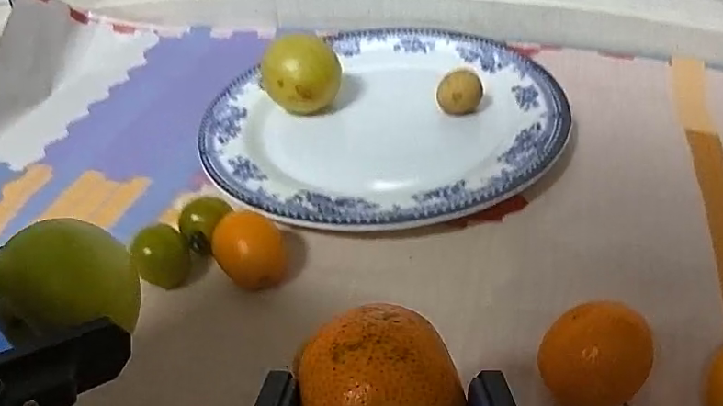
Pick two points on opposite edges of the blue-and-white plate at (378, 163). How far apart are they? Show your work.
Physical span ≈ 21.3 cm
Opposite edges: (201, 151), (568, 107)
Apparent span = √((568 - 201)² + (151 - 107)²) = 370 px
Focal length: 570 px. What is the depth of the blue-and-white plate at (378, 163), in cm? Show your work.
Distance from the camera = focal length × physical span / apparent span = 570 × 21.3 / 370 = 32.8 cm
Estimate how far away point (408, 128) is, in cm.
32.8
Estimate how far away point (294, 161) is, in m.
0.31
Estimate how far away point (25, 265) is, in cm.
13.5
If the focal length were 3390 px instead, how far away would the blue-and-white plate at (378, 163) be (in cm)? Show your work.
Distance from the camera = focal length × physical span / apparent span = 3390 × 21.3 / 370 = 195.2 cm
